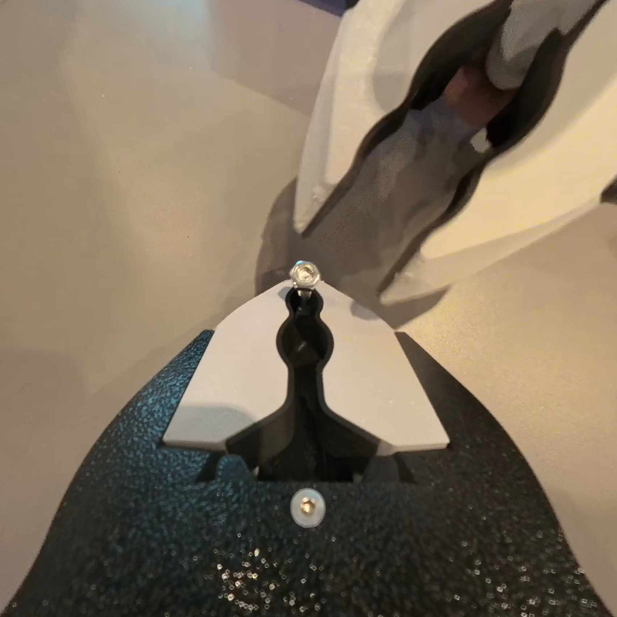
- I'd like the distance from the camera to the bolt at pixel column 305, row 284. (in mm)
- It's roughly 103 mm from the lens.
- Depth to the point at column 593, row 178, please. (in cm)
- 6.7 cm from the camera.
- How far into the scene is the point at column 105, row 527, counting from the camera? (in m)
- Roughly 0.050 m from the viewpoint.
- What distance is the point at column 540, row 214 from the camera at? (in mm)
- Somewhere near 71 mm.
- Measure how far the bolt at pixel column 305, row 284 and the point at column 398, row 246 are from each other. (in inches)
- About 3.0 in, straight-line.
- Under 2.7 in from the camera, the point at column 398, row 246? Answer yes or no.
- no
